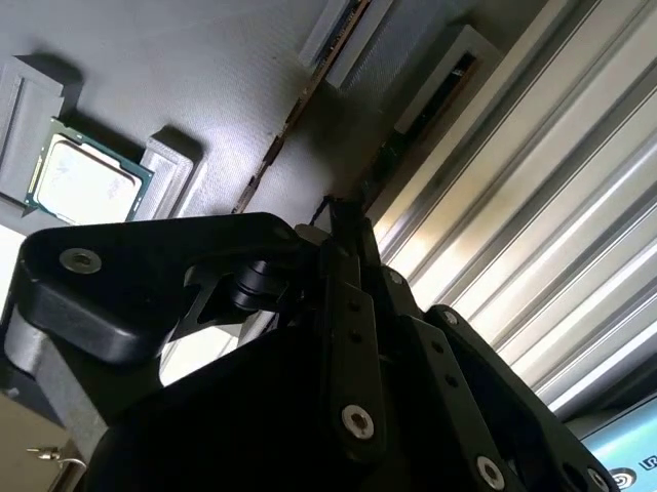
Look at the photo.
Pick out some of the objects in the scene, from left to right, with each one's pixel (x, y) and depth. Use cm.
gray plastic holder: [34, 89], 13.4 cm
computer processor chip: [77, 179], 14.6 cm
gray plastic holder: [171, 169], 14.7 cm
gray plastic holder: [331, 76], 14.1 cm

